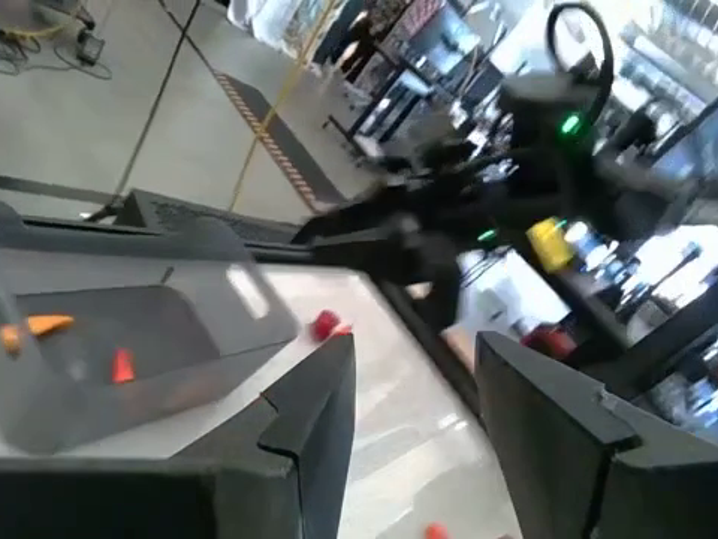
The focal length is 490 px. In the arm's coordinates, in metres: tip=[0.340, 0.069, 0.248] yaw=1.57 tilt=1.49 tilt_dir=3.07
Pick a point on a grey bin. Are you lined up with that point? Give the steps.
Grey bin: pixel (156, 304)
Going straight down, the gripper lands: below the picture
Offset right in the picture ≈ -0.050 m
Offset up in the picture ≈ 0.274 m
Picture right, in the arm's axes = (cos(yaw), sin(yaw)) = (cos(1.57), sin(1.57)) = (0.001, 1.000)
Picture up, in the arm's axes = (-sin(yaw), cos(yaw)) = (-1.000, 0.001)
Move = offset right × picture right + offset up × picture up = -0.050 × (0.001, 1.000) + 0.274 × (-1.000, 0.001) = (-0.274, -0.050) m
New position = tip + move = (0.340, 0.069) + (-0.274, -0.050) = (0.066, 0.019) m
Distance to move = √((-0.274)² + (-0.050)²) = 0.279 m
Lined up (within 0.02 m)? 0.279 ≥ 0.02, so no
